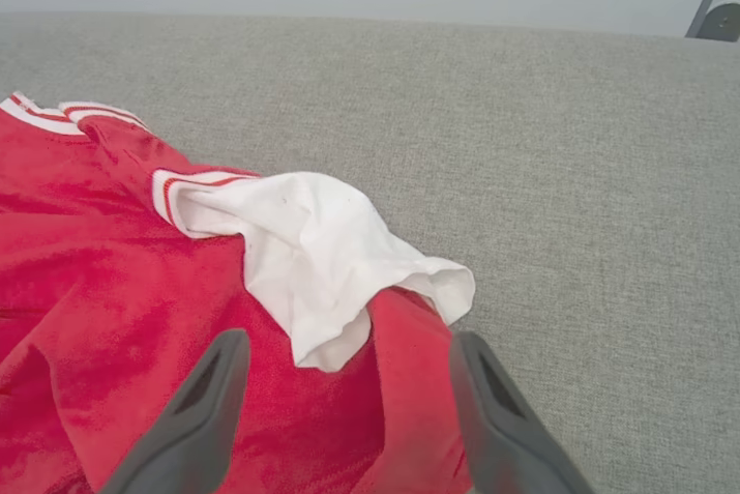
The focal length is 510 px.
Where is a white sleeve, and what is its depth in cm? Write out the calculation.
Pixel: (326, 258)
Endpoints: (265, 307), (351, 186)
Apparent span = sqrt((351 - 265)**2 + (307 - 186)**2) = 148 px
True span ~ 6.0 cm
Depth = focal length * true span / apparent span = 510 * 6.0 / 148 = 20.7 cm
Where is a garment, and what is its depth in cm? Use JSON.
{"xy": [18, 244], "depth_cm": 24.2}
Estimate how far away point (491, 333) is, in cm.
23.5
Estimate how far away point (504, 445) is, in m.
0.080
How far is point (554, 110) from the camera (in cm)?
31.1
